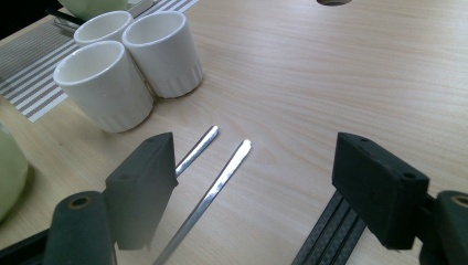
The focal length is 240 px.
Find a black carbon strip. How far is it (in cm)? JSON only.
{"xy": [333, 236], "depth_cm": 14.7}
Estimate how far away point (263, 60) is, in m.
0.27
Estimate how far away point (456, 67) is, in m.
0.21
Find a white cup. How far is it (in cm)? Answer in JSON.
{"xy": [96, 76], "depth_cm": 18.9}
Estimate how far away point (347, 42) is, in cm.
26.5
